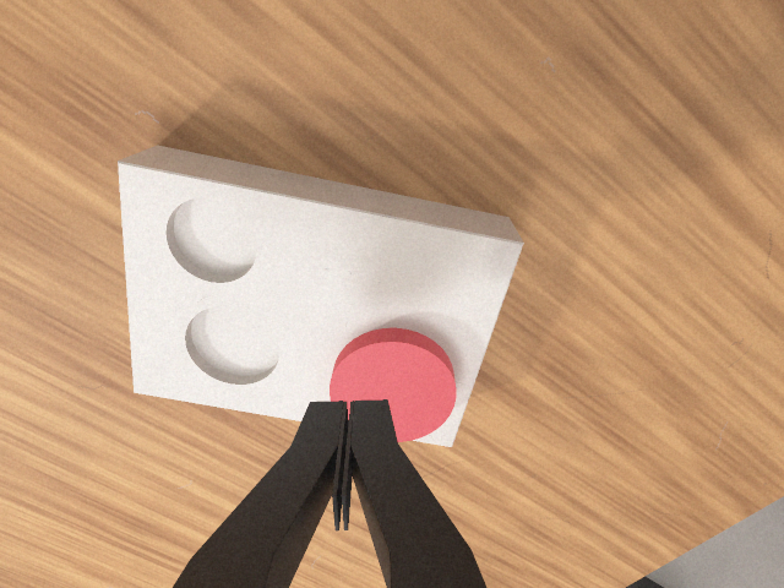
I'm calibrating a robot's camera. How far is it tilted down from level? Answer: 62°
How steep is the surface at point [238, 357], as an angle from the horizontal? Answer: 0°
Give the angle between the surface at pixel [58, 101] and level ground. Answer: 0°
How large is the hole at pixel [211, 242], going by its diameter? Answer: 1 inch
